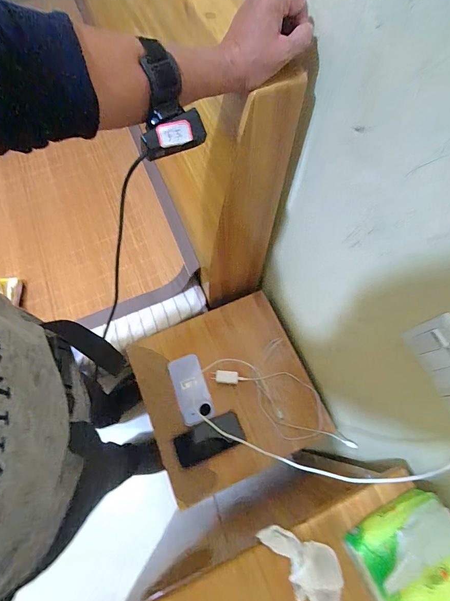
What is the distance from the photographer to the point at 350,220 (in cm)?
44.3

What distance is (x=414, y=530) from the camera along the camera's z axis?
38.7 cm

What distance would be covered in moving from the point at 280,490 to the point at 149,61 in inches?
44.90

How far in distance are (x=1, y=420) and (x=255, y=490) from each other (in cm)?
102.8

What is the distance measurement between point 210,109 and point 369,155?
0.771 feet

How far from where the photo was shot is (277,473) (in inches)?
40.78

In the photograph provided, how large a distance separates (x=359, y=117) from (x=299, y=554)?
21.99 inches

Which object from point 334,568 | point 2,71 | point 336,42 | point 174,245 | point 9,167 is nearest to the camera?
point 2,71

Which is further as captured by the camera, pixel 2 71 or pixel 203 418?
pixel 203 418

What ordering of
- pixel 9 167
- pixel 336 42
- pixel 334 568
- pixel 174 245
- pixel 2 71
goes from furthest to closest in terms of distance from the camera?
pixel 9 167, pixel 174 245, pixel 334 568, pixel 336 42, pixel 2 71

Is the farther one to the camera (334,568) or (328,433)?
(328,433)

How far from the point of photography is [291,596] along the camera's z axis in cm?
40.7

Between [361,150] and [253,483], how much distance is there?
41.06 inches

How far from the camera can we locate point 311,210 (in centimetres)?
55.3

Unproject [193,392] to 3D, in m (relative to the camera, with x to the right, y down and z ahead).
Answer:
(-0.077, 0.226, 0.755)

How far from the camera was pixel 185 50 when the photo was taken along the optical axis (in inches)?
12.53

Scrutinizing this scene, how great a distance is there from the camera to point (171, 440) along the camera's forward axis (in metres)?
0.717

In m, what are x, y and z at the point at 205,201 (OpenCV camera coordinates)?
(-0.040, -0.205, 0.632)

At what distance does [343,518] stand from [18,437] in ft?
1.462

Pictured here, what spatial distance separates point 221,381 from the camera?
29.13 inches

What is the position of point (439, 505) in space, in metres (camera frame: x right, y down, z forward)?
(0.283, 0.271, 0.406)

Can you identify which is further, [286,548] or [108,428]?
[108,428]

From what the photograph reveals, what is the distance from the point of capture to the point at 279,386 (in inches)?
30.12
